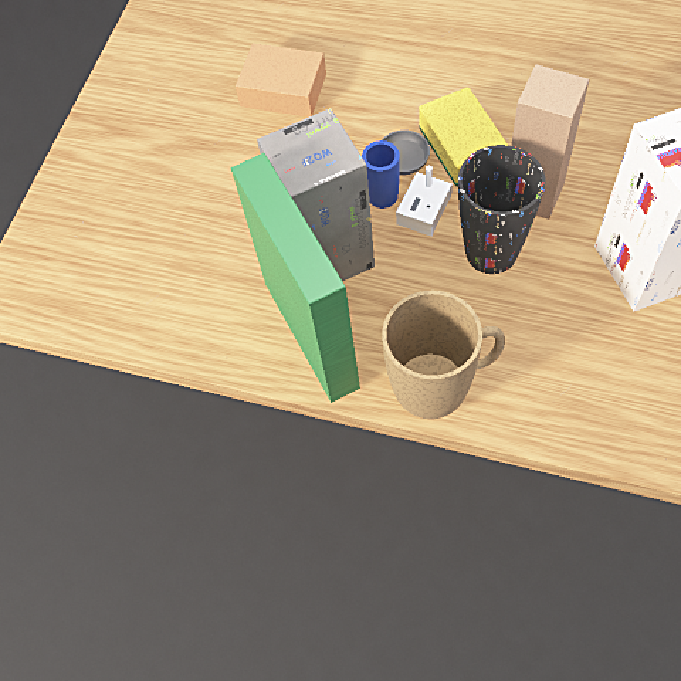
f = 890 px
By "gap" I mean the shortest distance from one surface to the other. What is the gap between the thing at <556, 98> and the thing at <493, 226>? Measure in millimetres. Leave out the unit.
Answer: 22
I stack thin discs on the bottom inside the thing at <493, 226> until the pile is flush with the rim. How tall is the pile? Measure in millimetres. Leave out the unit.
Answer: 132
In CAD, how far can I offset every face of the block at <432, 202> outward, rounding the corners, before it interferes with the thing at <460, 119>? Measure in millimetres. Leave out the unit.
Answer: 14
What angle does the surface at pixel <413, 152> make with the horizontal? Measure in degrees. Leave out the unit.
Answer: 1
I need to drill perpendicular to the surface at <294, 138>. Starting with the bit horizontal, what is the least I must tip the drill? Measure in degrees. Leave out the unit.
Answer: 90
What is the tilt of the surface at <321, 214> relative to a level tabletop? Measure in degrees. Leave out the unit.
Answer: 90
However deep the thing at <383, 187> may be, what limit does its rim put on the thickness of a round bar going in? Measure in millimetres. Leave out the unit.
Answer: 32
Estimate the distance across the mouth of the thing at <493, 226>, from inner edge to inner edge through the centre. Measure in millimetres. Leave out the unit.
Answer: 79
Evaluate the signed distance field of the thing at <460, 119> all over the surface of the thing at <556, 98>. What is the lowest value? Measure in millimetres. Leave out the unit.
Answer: 15
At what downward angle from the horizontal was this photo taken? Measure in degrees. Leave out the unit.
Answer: 63
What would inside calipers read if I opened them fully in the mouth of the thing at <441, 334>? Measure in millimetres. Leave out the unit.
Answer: 85
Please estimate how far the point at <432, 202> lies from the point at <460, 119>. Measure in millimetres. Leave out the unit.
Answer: 112
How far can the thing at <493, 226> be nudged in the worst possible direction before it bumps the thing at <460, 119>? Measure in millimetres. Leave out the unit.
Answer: 62
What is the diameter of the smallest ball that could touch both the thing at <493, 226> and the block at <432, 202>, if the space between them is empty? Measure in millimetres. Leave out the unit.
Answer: 38
